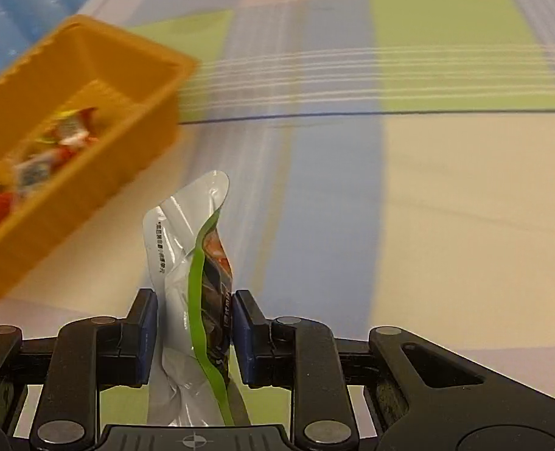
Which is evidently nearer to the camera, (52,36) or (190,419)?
(190,419)

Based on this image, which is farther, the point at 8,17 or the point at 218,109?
the point at 8,17

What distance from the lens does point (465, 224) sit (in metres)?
0.263

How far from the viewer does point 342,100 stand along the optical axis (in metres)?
0.343

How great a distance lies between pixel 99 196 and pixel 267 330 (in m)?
0.263

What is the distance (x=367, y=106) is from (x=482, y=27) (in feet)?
0.491

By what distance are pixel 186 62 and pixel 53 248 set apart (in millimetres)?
174

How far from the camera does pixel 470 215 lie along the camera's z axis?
266 mm

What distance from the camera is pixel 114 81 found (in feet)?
1.324

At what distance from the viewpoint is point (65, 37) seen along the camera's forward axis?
39.8cm

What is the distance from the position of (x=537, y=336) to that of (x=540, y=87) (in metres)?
0.198

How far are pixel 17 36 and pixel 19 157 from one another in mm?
810

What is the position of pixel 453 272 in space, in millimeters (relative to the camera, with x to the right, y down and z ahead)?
(102, 28, 249)

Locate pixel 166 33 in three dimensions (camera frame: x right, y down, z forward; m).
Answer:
(-0.119, -0.214, 0.464)

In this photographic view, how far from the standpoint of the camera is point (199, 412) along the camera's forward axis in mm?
121

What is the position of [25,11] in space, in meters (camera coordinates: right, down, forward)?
(-0.599, -0.524, 0.897)

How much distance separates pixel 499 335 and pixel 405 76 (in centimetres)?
21.4

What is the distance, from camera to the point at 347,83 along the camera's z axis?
0.353m

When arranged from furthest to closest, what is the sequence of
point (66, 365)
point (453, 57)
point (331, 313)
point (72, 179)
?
point (453, 57), point (72, 179), point (331, 313), point (66, 365)

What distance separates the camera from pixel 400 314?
9.57 inches

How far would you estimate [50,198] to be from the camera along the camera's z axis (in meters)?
0.279

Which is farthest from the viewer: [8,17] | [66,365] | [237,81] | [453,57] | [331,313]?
[8,17]

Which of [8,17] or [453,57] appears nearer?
[453,57]
